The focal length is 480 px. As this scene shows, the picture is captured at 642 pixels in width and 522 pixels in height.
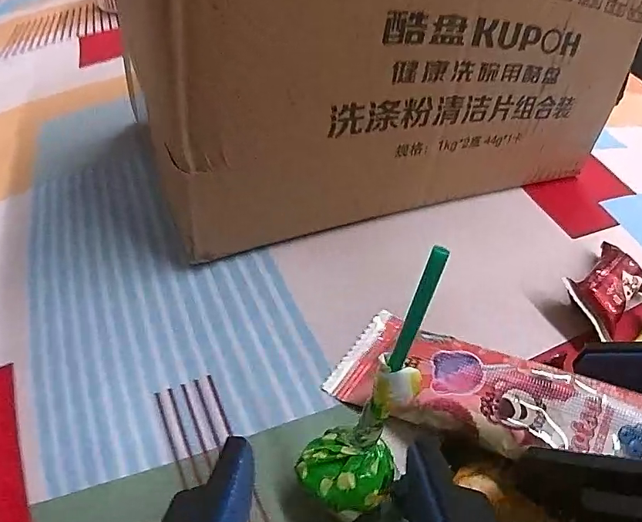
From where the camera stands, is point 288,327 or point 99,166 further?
point 99,166

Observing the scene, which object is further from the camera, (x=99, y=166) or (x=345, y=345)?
(x=99, y=166)

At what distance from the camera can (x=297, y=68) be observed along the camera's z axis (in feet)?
0.45

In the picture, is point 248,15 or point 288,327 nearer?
point 248,15

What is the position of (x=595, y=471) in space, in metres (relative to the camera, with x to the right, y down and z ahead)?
(0.064, 0.047, 0.089)

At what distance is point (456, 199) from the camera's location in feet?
0.74

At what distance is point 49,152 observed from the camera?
24.2 cm

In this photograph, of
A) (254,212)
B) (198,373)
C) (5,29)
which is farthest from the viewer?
(5,29)

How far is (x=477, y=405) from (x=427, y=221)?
4.16 inches

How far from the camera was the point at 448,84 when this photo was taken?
0.17m

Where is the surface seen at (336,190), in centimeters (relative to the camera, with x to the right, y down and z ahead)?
(0.6, -2.7, 18.2)

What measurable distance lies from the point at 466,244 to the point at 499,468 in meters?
0.11

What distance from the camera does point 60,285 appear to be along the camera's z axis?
17.1cm

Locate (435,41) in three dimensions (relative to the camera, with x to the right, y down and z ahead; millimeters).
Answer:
(38, -77, 149)

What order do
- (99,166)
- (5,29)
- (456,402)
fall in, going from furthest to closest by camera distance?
(5,29), (99,166), (456,402)

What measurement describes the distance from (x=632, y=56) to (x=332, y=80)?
0.17 metres

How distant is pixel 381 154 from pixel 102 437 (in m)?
0.14

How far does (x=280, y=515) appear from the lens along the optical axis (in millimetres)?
117

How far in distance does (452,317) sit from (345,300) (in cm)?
4.1

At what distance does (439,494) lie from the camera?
87mm

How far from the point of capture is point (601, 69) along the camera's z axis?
0.19m

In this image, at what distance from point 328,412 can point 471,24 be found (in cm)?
14.2

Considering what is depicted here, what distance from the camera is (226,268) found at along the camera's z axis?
7.15 inches
